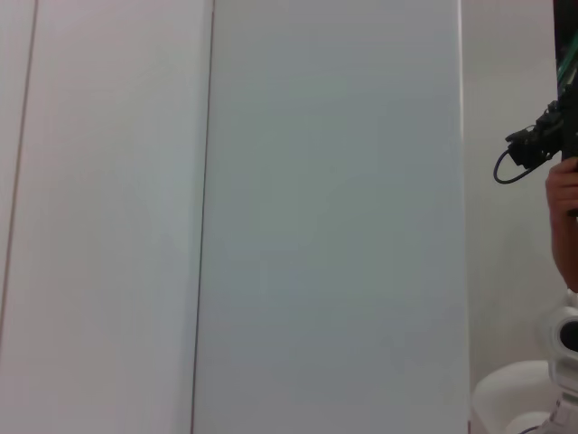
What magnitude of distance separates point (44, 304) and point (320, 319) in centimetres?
37.3

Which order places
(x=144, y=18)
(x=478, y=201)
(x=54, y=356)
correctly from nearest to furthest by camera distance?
(x=54, y=356), (x=144, y=18), (x=478, y=201)

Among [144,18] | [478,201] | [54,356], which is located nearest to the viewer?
[54,356]

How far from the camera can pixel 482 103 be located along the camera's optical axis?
124.6 cm

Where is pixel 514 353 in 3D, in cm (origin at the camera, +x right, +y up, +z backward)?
(48.4, -28.2, -116.4)

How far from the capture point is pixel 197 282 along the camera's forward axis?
31.23 inches

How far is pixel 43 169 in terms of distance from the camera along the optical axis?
0.505m

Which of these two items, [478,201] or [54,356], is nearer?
[54,356]

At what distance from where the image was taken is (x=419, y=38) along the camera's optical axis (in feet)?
2.466

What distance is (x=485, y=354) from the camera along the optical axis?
117.8cm

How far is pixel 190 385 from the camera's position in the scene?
77.3 centimetres

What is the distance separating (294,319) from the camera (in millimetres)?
767

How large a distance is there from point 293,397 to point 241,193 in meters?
0.296

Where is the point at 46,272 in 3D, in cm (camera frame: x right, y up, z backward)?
(-21.5, -4.9, -50.6)

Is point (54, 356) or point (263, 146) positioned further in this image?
point (263, 146)

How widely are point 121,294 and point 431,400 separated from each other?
0.406 metres

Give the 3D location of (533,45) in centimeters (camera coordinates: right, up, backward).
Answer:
(55.6, 38.7, -123.6)

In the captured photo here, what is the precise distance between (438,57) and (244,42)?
28.3 centimetres

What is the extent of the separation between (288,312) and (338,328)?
7.3cm

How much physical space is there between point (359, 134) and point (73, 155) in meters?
0.387

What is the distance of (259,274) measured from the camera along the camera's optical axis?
789mm

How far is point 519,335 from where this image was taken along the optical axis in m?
1.165

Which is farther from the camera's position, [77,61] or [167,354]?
[167,354]
